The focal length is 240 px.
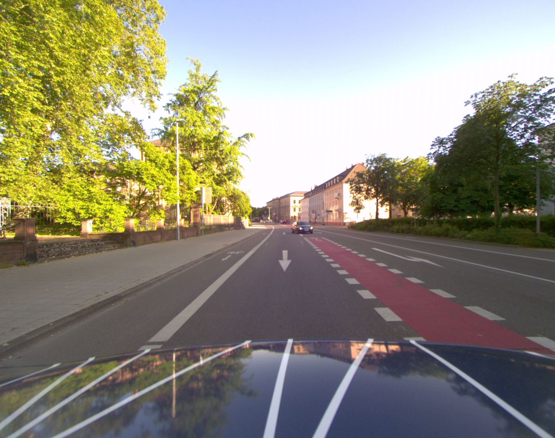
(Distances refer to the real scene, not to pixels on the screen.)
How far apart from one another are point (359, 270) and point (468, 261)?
185 inches

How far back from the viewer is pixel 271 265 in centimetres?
855

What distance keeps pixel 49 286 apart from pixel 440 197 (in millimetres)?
31955

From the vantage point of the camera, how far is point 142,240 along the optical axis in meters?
13.7

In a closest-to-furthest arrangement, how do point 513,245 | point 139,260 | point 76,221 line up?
point 139,260 < point 513,245 < point 76,221

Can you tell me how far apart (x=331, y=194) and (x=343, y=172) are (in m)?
11.7

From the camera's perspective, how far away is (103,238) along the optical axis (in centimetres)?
1279

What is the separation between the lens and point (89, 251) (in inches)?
422

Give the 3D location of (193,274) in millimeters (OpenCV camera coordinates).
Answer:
(-2569, 1729, 7512)

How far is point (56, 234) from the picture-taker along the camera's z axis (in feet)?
54.3

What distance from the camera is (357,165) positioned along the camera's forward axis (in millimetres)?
63425

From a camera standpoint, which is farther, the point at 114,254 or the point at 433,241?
the point at 433,241

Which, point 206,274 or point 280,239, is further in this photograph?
point 280,239

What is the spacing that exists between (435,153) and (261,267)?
16.4 metres

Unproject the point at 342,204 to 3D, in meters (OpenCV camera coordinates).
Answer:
(17.06, -3.83, 60.47)

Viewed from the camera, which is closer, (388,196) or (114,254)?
(114,254)

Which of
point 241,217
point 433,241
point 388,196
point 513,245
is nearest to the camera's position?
point 513,245

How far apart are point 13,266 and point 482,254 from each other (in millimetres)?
17351

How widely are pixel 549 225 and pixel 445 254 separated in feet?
40.4

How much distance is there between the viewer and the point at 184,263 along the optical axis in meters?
9.01

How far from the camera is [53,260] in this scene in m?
9.14

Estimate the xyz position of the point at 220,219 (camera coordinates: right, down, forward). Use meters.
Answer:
(-6.73, 0.05, 29.18)

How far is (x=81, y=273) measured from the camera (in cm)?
736
